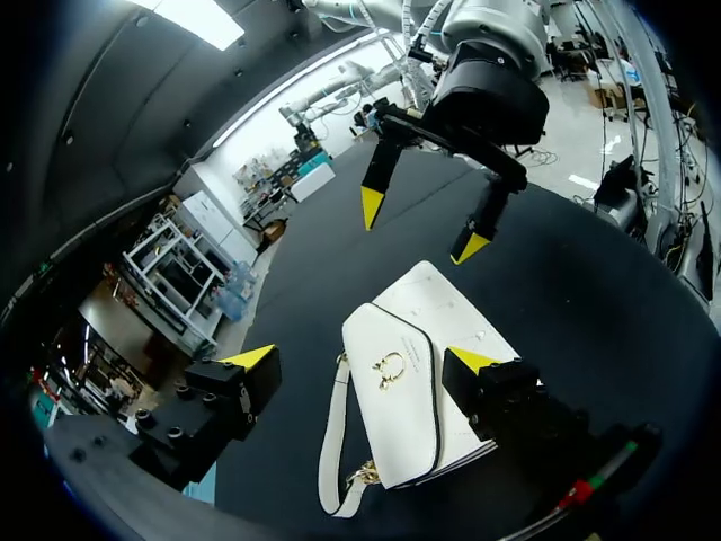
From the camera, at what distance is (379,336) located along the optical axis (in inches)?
8.79

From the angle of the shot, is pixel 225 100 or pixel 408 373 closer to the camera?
pixel 408 373

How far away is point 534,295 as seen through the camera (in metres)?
0.205

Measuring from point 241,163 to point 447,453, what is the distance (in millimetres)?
6158

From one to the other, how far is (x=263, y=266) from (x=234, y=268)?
72.2 centimetres

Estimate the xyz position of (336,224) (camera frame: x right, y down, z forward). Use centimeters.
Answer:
(-7.5, -13.5, 73.2)

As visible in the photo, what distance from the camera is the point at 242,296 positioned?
10.489 feet

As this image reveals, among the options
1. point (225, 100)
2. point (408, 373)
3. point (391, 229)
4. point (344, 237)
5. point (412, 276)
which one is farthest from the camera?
point (225, 100)

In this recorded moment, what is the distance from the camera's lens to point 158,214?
3.170 meters

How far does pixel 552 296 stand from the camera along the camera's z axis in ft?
0.618

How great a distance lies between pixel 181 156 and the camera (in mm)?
3887

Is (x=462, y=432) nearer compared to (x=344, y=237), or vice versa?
(x=462, y=432)

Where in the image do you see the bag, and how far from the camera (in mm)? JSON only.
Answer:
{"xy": [424, 372], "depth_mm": 167}

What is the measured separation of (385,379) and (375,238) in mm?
363

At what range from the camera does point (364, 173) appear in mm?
1066

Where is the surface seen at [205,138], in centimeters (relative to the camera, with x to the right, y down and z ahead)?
(-348.8, -293.3, 394.8)

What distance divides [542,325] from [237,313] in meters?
3.439

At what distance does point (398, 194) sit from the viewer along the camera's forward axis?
0.621m
